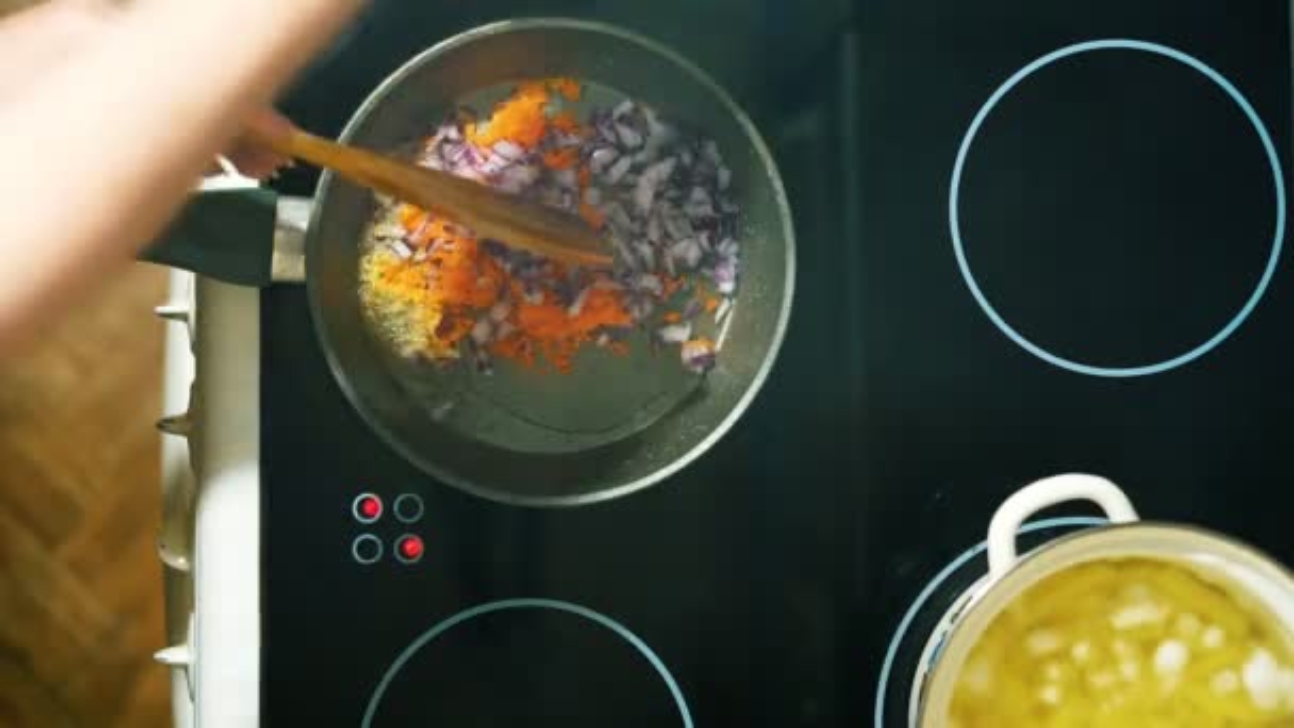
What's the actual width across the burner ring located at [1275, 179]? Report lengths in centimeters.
Approximately 15.3 centimeters.
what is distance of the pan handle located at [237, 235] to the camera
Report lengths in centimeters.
Maybe 82.8 centimeters.
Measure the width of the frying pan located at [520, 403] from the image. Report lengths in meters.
Probably around 0.215 meters.
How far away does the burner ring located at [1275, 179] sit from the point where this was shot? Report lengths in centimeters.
90.4 centimeters or so.
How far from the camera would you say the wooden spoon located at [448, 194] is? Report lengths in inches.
Roughly 33.2 inches.
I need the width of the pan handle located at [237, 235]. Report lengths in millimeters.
Approximately 45 millimeters.
